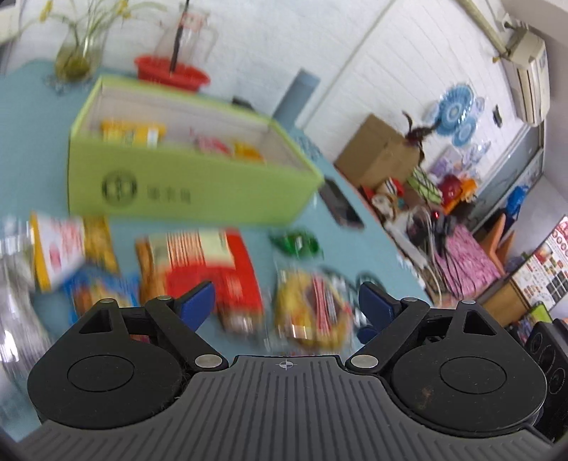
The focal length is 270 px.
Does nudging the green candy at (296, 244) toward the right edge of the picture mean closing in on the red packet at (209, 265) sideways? no
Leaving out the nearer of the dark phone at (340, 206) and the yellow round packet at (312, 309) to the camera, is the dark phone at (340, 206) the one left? yes
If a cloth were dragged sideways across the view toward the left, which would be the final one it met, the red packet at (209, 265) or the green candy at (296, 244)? the red packet
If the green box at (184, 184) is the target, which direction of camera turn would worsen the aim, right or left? right
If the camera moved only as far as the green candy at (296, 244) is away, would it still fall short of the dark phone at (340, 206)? yes
